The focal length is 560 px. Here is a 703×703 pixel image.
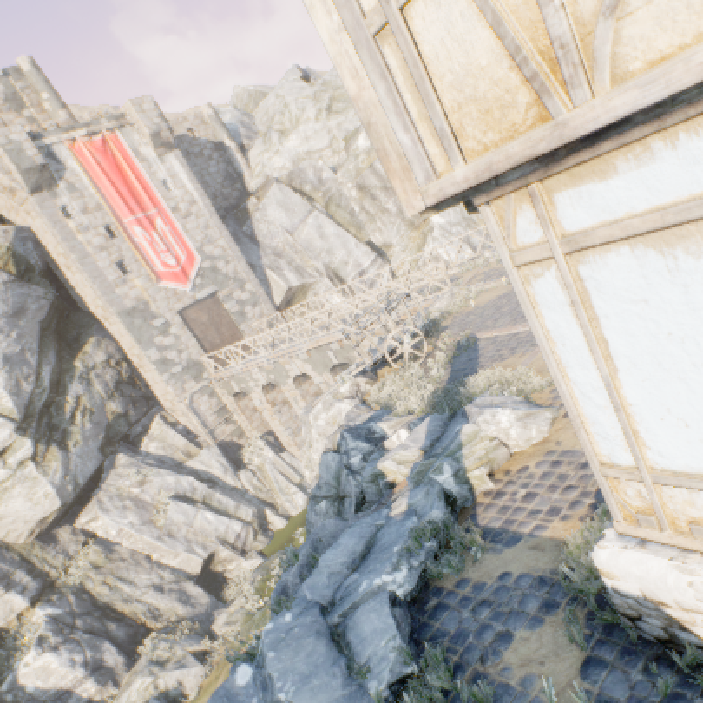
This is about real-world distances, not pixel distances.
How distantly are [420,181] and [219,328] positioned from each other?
3243 centimetres

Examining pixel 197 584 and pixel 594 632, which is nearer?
pixel 594 632

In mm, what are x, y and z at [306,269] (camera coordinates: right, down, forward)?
(-2824, -5350, 39530)

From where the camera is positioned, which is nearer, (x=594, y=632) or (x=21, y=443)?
(x=594, y=632)

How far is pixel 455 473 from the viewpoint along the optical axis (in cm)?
788

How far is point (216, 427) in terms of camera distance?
3308 centimetres

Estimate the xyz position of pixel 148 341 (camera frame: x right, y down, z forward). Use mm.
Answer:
(-10765, -347, 31905)

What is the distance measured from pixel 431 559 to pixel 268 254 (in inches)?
1364

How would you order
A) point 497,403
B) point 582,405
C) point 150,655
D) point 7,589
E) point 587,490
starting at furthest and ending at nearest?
point 7,589 > point 150,655 > point 497,403 > point 587,490 > point 582,405

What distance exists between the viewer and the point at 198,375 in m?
33.3

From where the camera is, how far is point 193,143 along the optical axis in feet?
132

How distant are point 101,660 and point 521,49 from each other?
26357mm

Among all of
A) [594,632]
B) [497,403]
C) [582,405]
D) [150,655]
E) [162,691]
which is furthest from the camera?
[150,655]

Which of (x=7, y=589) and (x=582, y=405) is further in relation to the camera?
(x=7, y=589)

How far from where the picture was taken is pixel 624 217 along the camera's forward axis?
2.97m

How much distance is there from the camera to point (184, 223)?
3495 cm

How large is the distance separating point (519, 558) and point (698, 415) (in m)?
3.54

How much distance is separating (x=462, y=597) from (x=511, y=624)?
810 mm

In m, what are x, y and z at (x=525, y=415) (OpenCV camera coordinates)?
(2.73, 1.02, 8.36)

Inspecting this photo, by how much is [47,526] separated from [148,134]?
850 inches

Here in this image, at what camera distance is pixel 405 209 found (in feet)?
13.2

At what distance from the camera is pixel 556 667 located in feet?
14.9

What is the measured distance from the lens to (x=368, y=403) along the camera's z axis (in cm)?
1400
